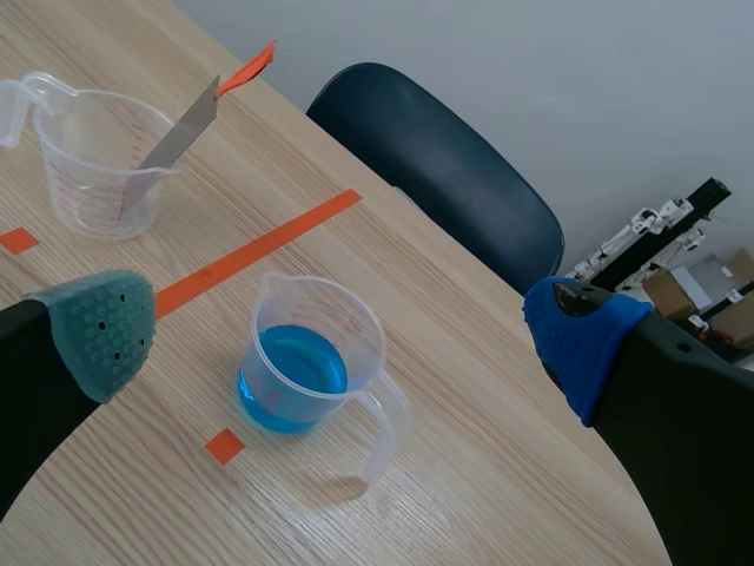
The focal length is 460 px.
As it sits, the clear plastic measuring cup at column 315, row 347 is eighty-seven millimetres tall.
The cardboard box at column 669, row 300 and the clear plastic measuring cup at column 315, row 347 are two thousand twenty-five millimetres apart.
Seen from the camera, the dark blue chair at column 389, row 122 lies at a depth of six hundred eighty millimetres.
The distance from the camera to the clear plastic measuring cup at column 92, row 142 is three hundred sixty-four millimetres.
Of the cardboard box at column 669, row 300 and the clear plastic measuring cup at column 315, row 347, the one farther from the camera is the cardboard box.
